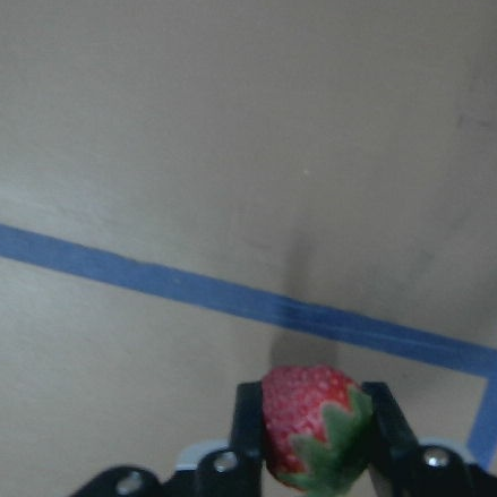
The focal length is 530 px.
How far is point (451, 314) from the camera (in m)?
0.16
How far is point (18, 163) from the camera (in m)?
0.15
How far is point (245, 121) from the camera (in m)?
0.15
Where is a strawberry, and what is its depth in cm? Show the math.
Position in the image: (318, 412)
Edge pixels: (266, 431), (369, 431)
Span in the image = 369 - 266 = 103 px
Physical span ~ 2.6 cm
Depth = focal length * physical span / span in the image = 530 * 2.6 / 103 = 13.4 cm
